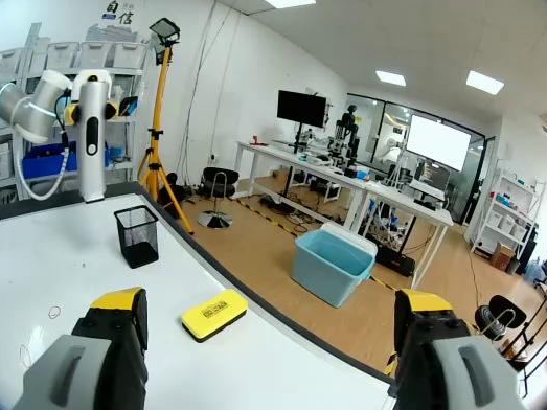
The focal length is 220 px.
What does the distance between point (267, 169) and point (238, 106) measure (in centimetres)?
141.2

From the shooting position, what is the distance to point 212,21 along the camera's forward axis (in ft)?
6.77

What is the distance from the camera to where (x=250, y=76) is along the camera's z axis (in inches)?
115.27

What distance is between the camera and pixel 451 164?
4.787 feet

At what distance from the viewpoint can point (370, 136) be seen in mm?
5211

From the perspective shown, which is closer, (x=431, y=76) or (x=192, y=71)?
(x=192, y=71)

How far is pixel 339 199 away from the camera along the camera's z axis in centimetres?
382.9

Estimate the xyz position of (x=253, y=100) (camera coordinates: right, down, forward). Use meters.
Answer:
(-0.308, -1.616, 3.154)

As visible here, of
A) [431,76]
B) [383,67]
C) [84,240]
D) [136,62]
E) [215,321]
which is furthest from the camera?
[383,67]

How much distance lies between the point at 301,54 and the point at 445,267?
14.187ft

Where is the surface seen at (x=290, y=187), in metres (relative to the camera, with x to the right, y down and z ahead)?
(0.291, -0.299, 3.820)

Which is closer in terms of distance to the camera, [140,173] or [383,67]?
[140,173]

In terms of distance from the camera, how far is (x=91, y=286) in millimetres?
283

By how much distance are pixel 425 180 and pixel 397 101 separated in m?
4.11

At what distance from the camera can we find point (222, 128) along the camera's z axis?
2923mm

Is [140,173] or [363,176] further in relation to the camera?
[140,173]

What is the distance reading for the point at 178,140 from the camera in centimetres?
246.8

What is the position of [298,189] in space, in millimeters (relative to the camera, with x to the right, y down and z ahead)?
(433, -261, 3787)

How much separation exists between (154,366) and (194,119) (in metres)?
2.80

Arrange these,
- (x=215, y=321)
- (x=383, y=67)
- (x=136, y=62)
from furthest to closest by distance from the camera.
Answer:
(x=383, y=67) > (x=136, y=62) > (x=215, y=321)

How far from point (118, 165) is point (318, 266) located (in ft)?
5.90

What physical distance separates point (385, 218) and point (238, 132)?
2.44m

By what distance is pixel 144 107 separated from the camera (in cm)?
195.9
